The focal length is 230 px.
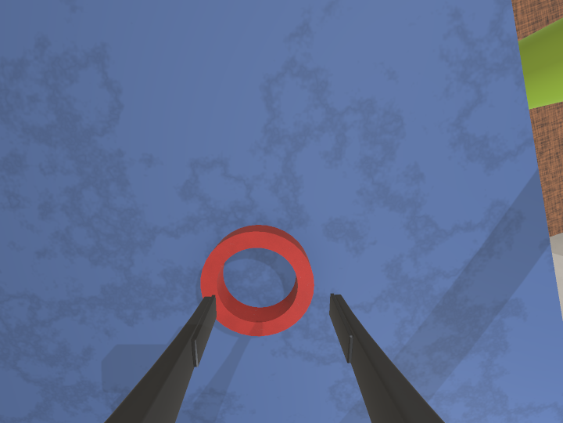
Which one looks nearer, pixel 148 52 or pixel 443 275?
pixel 148 52

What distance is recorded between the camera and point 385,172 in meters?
0.217

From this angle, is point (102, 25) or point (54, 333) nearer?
point (102, 25)

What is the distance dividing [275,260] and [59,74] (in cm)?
25.7

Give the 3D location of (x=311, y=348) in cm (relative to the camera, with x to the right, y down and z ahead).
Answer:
(3.4, 15.4, 25.3)

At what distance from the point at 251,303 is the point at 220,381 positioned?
0.346 ft

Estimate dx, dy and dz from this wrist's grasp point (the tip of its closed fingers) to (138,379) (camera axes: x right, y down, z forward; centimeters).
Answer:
(-16.0, 14.3, 13.9)

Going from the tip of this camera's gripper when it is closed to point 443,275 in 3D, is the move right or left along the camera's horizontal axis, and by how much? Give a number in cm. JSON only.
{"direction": "right", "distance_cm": 17.5}

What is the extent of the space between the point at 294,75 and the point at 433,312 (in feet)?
0.917

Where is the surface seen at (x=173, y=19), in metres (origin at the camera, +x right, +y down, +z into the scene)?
(-0.091, -0.162, 0.192)

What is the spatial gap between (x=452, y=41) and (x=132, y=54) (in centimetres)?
27.8

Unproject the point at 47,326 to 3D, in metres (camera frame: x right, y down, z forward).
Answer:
(-0.254, 0.124, 0.246)

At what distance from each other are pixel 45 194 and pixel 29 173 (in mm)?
23

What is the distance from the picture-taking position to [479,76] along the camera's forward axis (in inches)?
7.95

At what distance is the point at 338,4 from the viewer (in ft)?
0.625

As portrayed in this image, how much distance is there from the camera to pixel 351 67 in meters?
0.200

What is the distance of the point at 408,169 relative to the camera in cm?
21.7

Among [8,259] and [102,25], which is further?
[8,259]

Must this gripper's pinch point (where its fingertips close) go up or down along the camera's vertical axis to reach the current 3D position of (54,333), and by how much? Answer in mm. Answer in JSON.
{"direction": "down", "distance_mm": 83}

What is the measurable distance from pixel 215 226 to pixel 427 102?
230mm

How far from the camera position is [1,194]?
218mm

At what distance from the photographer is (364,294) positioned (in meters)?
0.241

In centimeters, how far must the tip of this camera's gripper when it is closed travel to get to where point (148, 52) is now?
23.0

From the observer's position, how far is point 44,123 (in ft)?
0.678

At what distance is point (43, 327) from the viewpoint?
0.246m
